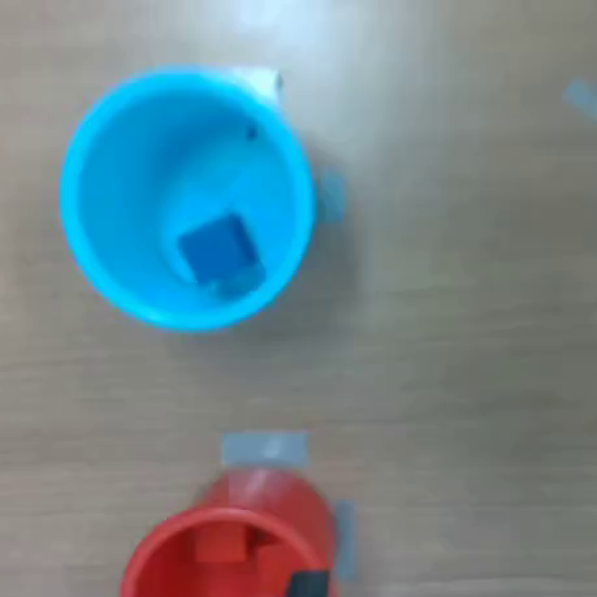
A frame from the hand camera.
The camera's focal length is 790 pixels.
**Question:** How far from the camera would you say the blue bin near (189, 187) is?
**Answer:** It's 38.3 centimetres away.

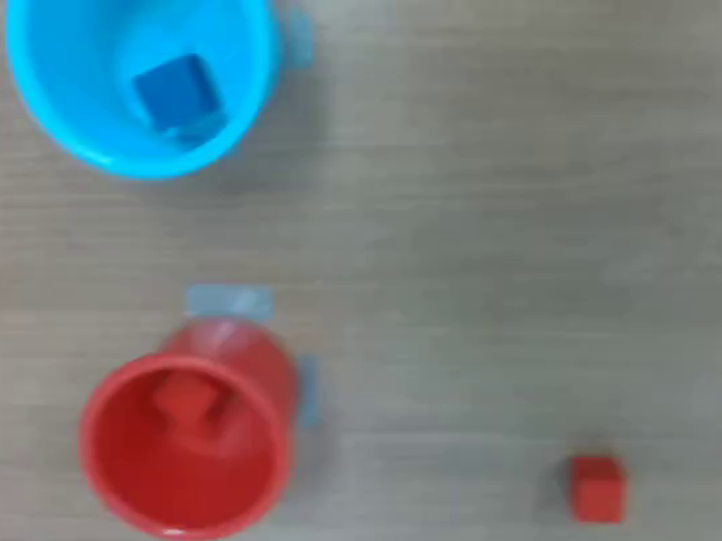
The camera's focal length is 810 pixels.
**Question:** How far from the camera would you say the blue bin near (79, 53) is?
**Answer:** It's 34.6 centimetres away.

